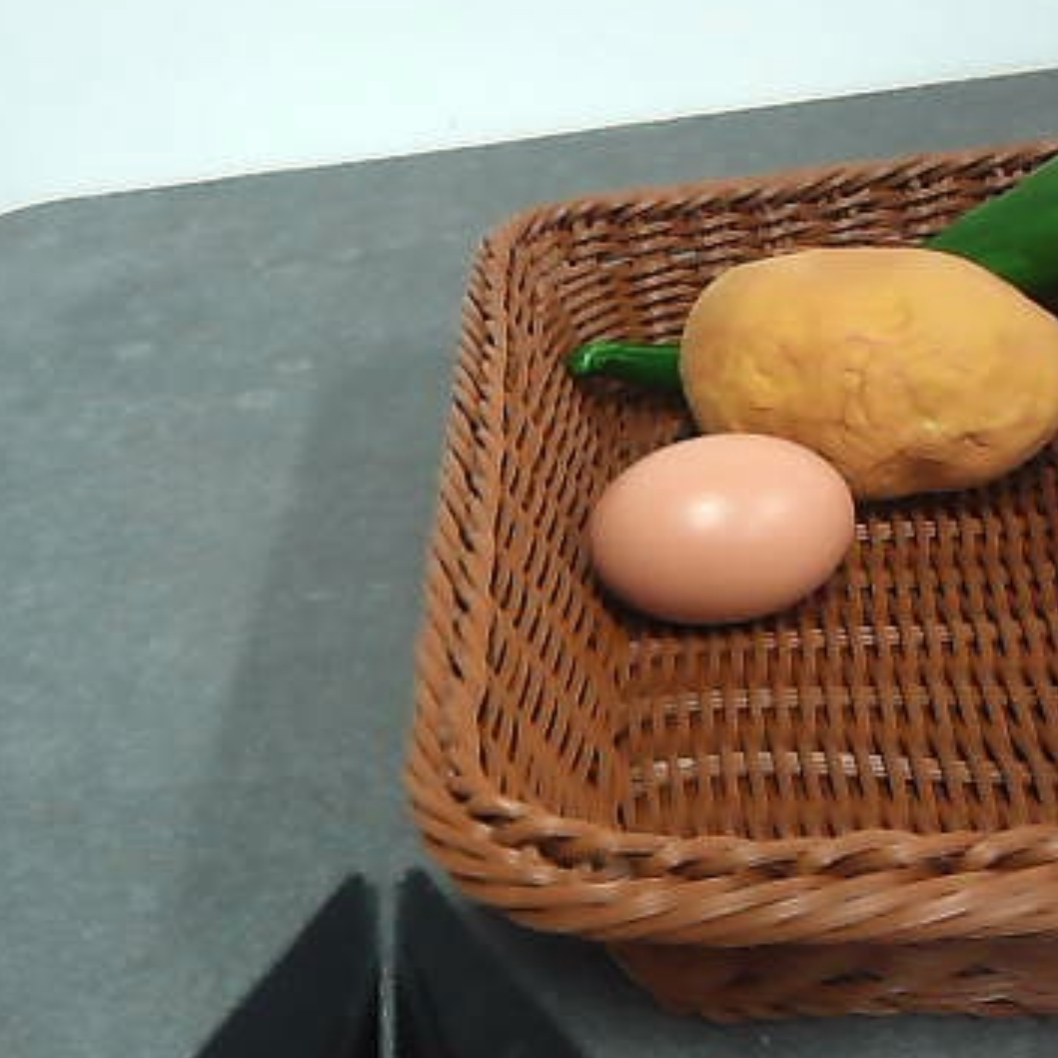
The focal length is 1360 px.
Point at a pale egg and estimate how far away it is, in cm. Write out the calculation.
Position in the image: (723, 529)
Endpoints: (588, 530), (852, 530)
Apparent span = 852 - 588 = 264 px
Actual span ≈ 5.8 cm
Distance from the camera = focal length × actual span / apparent span = 1360 × 5.8 / 264 = 29.9 cm
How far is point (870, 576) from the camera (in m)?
0.328
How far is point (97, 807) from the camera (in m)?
0.315
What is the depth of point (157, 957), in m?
0.275
